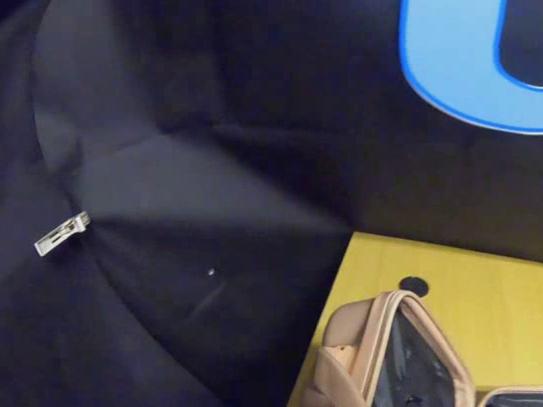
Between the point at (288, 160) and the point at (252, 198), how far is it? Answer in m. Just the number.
0.105
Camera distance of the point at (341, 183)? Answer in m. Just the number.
0.507
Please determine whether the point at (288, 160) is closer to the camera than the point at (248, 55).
no
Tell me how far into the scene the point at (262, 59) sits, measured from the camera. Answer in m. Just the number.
0.386
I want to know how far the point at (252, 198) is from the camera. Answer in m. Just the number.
0.560
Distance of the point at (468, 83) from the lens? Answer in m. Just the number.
0.307
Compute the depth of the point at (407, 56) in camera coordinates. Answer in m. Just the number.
0.318
